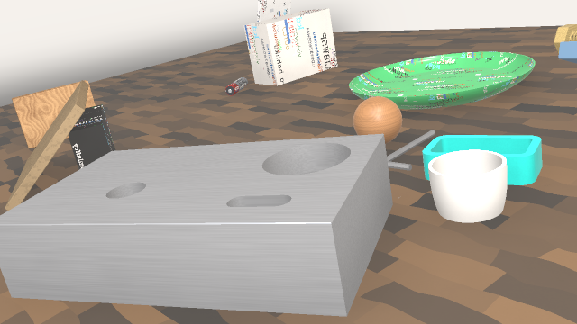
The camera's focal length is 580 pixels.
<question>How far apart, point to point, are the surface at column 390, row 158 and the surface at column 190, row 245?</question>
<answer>About 21 cm.</answer>
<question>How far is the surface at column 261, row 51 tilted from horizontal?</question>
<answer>About 90°.</answer>
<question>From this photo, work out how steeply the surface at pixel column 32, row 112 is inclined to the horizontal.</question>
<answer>About 90°.</answer>
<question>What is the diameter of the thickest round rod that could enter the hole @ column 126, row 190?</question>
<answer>About 2 cm.</answer>
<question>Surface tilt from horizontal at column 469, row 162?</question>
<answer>About 88°.</answer>
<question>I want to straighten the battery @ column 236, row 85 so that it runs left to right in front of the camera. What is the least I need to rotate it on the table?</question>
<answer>About 73°.</answer>
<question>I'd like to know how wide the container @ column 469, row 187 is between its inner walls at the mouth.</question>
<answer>About 4 cm.</answer>
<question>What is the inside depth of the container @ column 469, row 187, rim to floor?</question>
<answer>About 2 cm.</answer>
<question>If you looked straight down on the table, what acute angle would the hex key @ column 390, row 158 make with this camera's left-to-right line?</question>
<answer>About 46°.</answer>
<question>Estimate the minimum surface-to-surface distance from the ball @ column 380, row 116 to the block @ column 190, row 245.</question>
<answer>About 10 cm.</answer>
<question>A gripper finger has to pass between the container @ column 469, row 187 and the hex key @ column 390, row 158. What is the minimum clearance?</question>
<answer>About 6 cm.</answer>
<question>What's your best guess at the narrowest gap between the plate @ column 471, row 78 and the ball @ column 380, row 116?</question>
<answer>About 5 cm.</answer>
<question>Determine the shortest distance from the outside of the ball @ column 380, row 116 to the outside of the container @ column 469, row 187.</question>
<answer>About 11 cm.</answer>
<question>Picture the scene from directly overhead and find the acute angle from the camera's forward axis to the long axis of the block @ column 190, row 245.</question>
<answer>About 67°.</answer>
